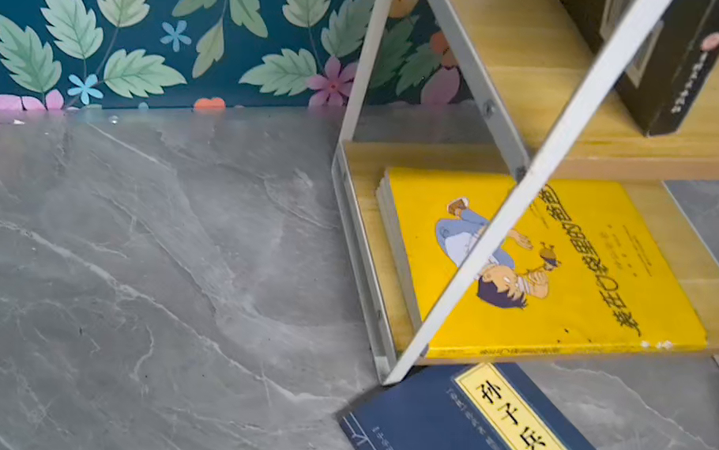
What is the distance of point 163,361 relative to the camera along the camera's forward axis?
0.35 metres

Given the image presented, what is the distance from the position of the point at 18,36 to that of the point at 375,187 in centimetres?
33.6

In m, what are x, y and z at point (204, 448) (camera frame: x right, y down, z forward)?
(-0.102, 0.137, 0.324)

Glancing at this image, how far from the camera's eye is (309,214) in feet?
1.55

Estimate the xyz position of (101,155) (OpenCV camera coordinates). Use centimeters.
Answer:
(-23.7, -6.0, 45.4)

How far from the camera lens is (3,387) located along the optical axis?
30.6 centimetres

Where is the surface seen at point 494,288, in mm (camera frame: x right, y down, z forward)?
(92, 45, 413)

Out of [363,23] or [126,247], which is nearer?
[126,247]

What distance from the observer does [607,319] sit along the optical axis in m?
0.43

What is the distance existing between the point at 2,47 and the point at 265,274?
0.30 meters

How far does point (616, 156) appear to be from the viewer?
0.25 meters

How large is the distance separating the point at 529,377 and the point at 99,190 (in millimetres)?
367

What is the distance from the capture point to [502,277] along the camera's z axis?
420mm

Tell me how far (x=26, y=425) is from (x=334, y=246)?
26.9cm

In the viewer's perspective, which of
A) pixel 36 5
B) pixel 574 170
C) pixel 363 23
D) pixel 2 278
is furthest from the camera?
pixel 363 23

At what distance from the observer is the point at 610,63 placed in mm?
205

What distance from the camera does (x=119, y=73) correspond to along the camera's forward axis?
0.48 m

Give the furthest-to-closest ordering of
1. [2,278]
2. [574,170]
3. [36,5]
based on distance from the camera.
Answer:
[36,5] > [2,278] > [574,170]

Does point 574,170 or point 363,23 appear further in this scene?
point 363,23

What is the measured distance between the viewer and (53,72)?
1.502 feet

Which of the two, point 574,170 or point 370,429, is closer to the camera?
point 574,170

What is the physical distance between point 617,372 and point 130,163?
43.5cm

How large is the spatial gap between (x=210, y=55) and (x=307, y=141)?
0.12 meters
